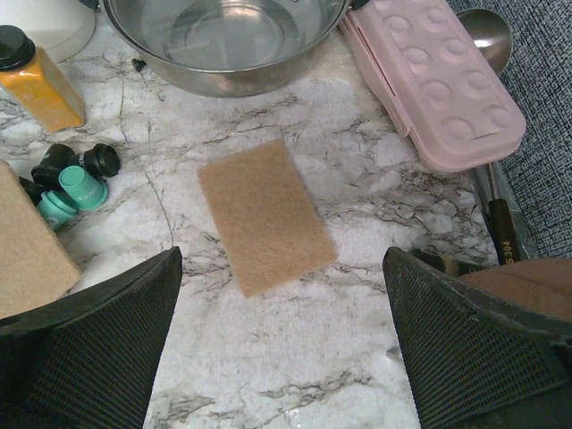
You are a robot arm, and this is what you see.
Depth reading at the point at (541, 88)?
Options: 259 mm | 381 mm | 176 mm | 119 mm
381 mm
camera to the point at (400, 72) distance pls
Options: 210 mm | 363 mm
363 mm
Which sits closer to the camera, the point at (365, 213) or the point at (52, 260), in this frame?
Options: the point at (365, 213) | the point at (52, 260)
the point at (52, 260)
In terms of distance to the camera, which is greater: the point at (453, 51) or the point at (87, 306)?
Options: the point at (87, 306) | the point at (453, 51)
the point at (453, 51)
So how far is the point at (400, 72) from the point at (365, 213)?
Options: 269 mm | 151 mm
151 mm
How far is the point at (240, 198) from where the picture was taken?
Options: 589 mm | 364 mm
364 mm
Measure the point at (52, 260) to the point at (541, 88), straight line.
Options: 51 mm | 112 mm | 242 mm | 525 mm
525 mm
